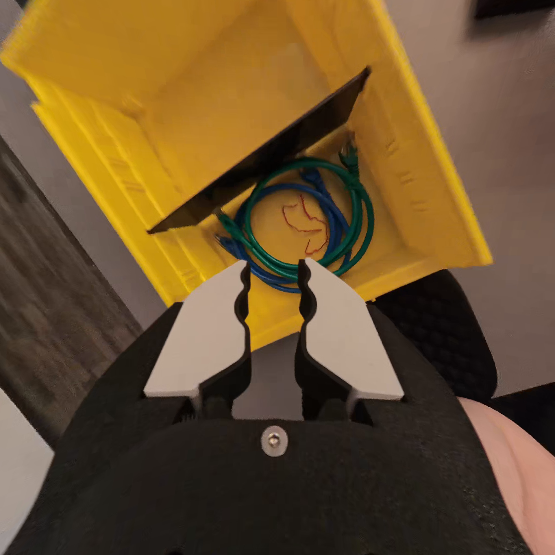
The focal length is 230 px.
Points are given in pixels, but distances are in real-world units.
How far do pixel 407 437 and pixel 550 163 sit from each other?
27.9 cm

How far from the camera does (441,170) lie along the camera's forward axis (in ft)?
0.430

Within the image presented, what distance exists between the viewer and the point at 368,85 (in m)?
0.153

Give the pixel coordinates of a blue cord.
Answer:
(270, 279)

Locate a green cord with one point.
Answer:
(357,210)

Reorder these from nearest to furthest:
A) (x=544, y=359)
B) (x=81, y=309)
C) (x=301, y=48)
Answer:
(x=301, y=48), (x=544, y=359), (x=81, y=309)

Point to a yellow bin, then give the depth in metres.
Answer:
(210, 99), 0.235 metres

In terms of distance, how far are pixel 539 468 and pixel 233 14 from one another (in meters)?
0.465

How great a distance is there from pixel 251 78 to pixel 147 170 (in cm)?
13.4

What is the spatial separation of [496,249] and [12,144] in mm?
573

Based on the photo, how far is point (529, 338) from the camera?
23.5 cm

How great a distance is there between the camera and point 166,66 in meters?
0.222

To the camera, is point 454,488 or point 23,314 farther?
point 23,314

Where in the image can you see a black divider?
(270, 150)

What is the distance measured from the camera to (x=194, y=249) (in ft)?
0.783

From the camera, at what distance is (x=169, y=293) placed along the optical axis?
0.190 meters

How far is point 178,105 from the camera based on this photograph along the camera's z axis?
0.799ft

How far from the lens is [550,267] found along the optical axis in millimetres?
215

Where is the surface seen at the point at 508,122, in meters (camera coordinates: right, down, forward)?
(0.194, -0.130, 0.195)

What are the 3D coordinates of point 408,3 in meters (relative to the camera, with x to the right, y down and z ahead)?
(0.107, -0.223, 0.189)

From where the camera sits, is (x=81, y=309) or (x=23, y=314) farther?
(x=23, y=314)
